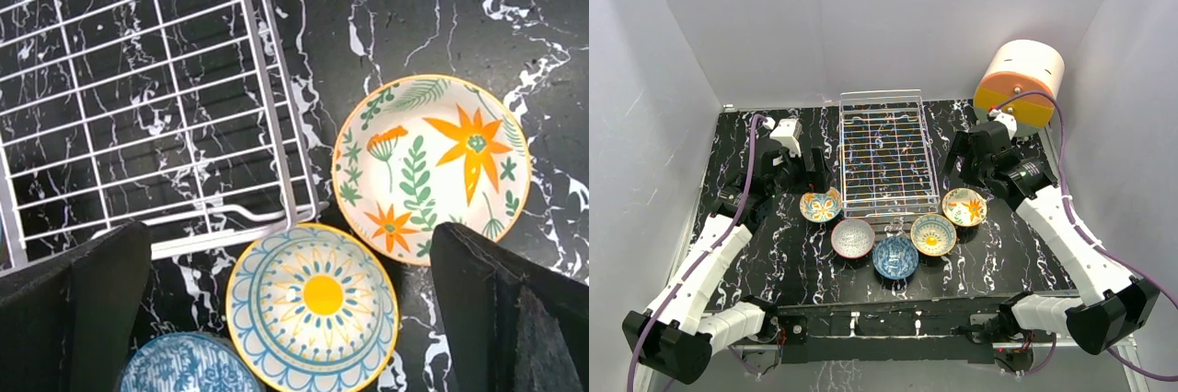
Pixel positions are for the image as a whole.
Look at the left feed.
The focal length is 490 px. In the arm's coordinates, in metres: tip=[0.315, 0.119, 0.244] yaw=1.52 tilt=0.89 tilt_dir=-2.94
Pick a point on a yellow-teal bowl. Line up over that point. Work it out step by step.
Yellow-teal bowl: at (312, 309)
Spot straight below the gripper: (384, 191)
Offset right in the picture ≈ -0.056 m
Offset up in the picture ≈ -0.093 m
Picture right, in the arm's axes = (cos(yaw), sin(yaw)) = (cos(1.52), sin(1.52)) = (0.051, 0.999)
Picture up, in the arm's axes = (-sin(yaw), cos(yaw)) = (-0.999, 0.051)
Move = offset right · picture right + offset up · picture up = -0.056 · (0.051, 0.999) + (-0.093) · (-0.999, 0.051) = (0.090, -0.061) m
New position = tip + move = (0.315, 0.119) + (0.090, -0.061) = (0.405, 0.058) m
Length of the move = √(0.090² + (-0.061)²) = 0.109 m
Lined up already (within 0.02 m)? 0.109 ≥ 0.02, so no
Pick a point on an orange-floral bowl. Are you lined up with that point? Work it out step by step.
Orange-floral bowl: at (431, 167)
Spot straight below the gripper: (384, 191)
Offset right in the picture ≈ 0.032 m
Offset up in the picture ≈ 0.018 m
Picture right, in the arm's axes = (cos(yaw), sin(yaw)) = (cos(1.52), sin(1.52)) = (0.051, 0.999)
Picture up, in the arm's axes = (-sin(yaw), cos(yaw)) = (-0.999, 0.051)
Move = offset right · picture right + offset up · picture up = 0.032 · (0.051, 0.999) + 0.018 · (-0.999, 0.051) = (-0.016, 0.033) m
New position = tip + move = (0.315, 0.119) + (-0.016, 0.033) = (0.299, 0.152) m
Length of the move = √((-0.016)² + 0.033²) = 0.037 m
Lined up (within 0.02 m)? 0.037 ≥ 0.02, so no
